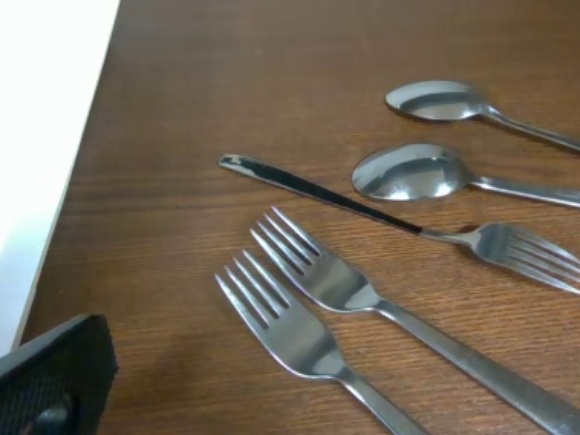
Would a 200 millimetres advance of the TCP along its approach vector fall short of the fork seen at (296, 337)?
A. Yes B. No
B.
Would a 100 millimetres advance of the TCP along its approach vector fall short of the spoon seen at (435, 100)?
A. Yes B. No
A.
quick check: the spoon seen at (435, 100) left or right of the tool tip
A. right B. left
A.
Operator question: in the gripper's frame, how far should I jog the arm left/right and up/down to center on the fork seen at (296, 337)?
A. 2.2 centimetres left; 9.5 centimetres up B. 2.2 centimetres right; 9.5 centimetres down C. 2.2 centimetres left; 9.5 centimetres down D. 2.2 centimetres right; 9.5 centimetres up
C.
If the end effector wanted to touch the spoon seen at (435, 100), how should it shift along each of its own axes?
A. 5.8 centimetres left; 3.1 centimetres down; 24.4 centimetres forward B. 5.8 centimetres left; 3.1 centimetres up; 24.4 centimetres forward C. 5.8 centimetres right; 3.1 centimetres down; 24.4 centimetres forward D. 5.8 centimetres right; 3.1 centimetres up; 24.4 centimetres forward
C.
